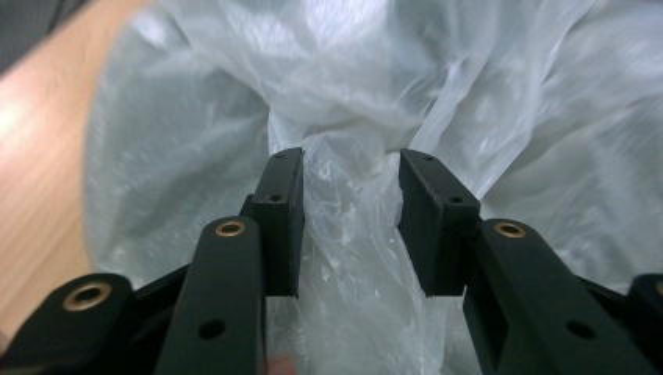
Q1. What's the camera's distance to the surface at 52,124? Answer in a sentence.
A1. The scene depth at the surface at 52,124 is 32.3 centimetres.

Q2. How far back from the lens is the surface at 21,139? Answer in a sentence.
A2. In camera coordinates, the surface at 21,139 has a depth of 31.2 centimetres.

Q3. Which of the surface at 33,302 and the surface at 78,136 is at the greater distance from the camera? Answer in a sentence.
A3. Of the surface at 33,302 and the surface at 78,136, the camera is farther from the surface at 78,136.

